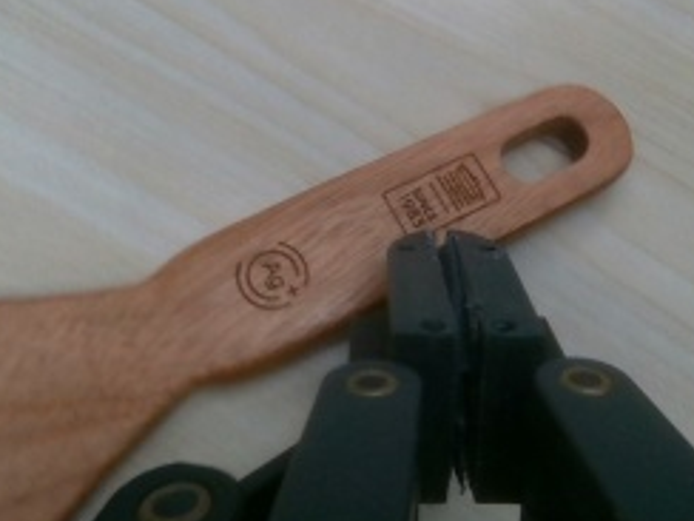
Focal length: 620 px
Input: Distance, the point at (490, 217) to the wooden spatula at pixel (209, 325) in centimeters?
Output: I'd say 5.0 centimetres.
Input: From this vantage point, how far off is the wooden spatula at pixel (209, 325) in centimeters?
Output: Maybe 9.5 centimetres.
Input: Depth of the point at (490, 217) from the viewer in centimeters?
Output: It's 10.6 centimetres away.
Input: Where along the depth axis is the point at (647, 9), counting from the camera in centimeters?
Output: About 14.9 centimetres.
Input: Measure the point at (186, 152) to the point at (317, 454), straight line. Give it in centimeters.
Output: Straight line: 8.2 centimetres.
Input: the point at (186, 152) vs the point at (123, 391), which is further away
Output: The point at (186, 152) is the farther one.
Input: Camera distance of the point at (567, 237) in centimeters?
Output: It's about 12.9 centimetres away.
